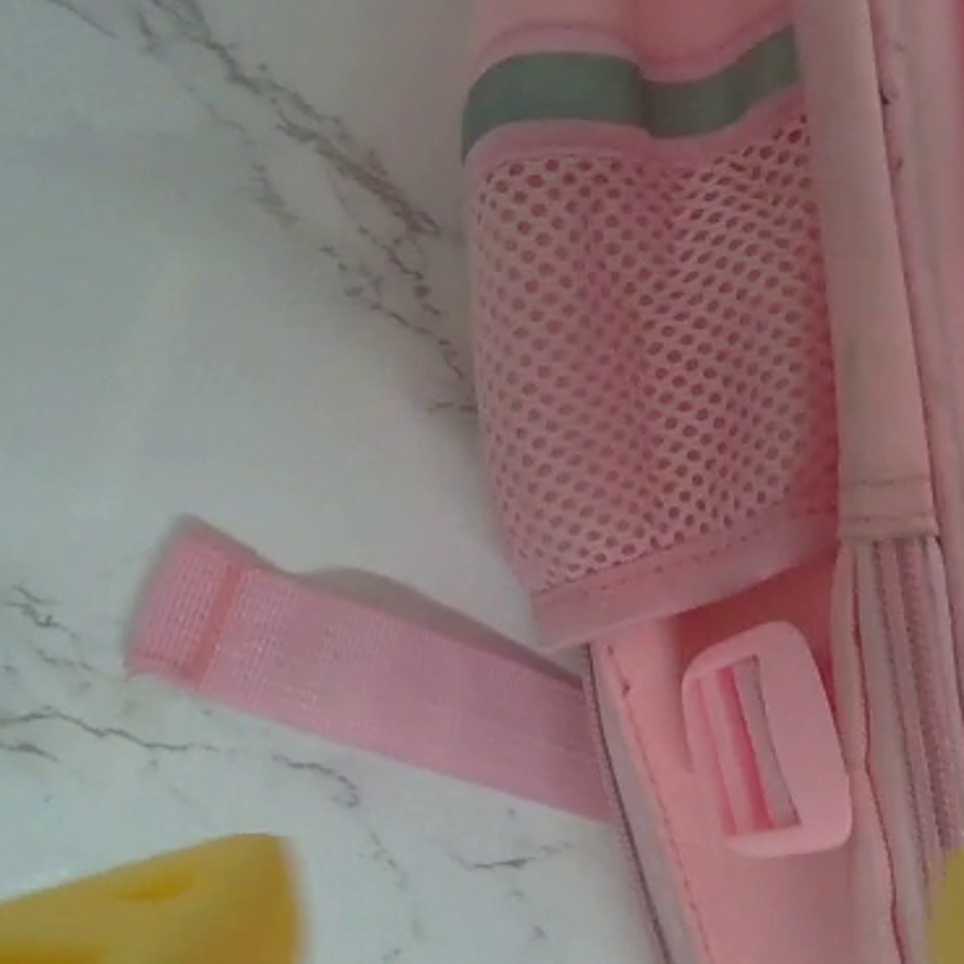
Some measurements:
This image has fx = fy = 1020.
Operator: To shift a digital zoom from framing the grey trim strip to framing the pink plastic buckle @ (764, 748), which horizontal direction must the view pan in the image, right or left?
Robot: right
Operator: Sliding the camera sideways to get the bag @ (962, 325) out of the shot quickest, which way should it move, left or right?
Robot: left
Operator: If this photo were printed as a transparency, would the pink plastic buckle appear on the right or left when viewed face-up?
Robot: right
